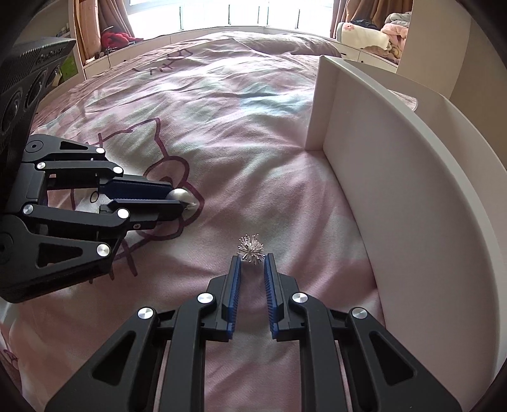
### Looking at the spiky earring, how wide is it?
17 mm

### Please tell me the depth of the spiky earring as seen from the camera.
128 mm

